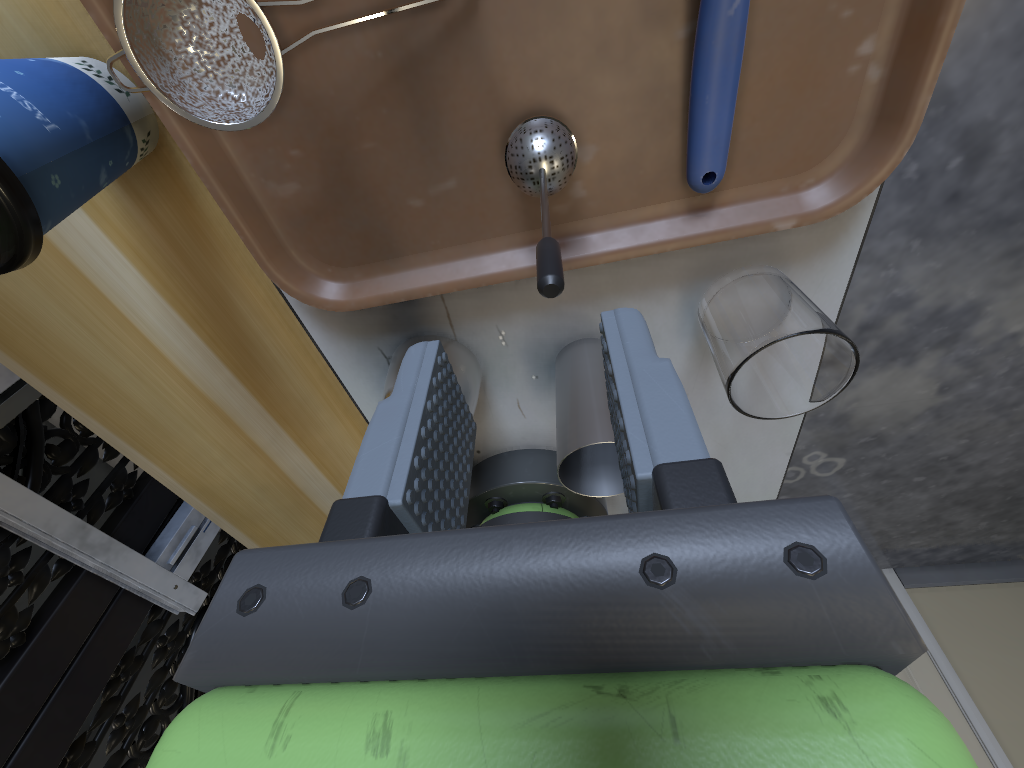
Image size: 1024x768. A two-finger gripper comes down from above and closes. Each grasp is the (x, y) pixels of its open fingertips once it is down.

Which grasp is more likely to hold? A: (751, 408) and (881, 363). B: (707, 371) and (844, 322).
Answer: B

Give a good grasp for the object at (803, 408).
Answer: [[712, 380], [843, 316]]

